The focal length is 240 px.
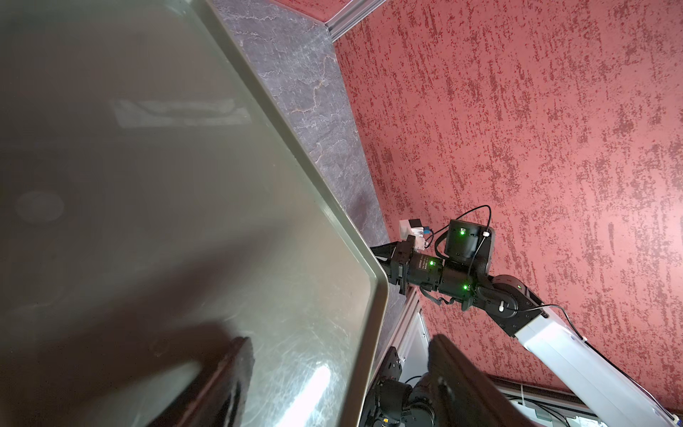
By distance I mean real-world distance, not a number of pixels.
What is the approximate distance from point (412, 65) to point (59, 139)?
2.103ft

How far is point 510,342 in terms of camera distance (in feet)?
2.135

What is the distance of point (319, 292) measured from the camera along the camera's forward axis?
140 millimetres

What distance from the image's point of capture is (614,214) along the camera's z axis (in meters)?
0.467

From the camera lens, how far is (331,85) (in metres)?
0.565

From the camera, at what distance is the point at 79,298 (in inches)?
2.62

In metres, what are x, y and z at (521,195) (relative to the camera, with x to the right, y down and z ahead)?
(0.409, -0.035, 0.537)

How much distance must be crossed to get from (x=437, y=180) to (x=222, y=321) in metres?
0.615

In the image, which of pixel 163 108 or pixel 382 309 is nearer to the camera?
pixel 163 108

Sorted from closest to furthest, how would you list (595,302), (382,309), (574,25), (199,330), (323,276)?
(199,330) → (323,276) → (382,309) → (574,25) → (595,302)

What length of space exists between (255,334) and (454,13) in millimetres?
657

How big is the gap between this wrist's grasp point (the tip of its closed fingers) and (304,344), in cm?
3.8

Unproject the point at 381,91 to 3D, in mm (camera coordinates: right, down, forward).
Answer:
(111, -293, 622)

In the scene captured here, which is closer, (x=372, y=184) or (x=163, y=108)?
(x=163, y=108)

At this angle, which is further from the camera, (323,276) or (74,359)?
(323,276)

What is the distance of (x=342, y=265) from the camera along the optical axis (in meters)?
0.161

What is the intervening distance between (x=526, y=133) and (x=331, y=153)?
41.1cm

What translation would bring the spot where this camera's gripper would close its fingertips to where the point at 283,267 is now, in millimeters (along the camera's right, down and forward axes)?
(-29, -24, 28)

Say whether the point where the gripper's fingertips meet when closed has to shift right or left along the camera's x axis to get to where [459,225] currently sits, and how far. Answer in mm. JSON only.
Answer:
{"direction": "right", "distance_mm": 206}

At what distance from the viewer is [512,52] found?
0.474m

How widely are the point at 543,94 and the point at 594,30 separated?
105 mm

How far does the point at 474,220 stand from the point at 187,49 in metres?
0.651

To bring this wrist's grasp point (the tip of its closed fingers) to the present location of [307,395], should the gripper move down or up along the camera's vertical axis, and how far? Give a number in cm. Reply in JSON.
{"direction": "down", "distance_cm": 3.7}

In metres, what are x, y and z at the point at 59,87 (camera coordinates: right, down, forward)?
(-0.081, -0.034, 0.069)

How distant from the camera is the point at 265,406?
0.337 ft

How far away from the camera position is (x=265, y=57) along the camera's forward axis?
41.1 cm

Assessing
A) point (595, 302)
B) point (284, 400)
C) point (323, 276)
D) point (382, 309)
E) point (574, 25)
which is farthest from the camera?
point (595, 302)
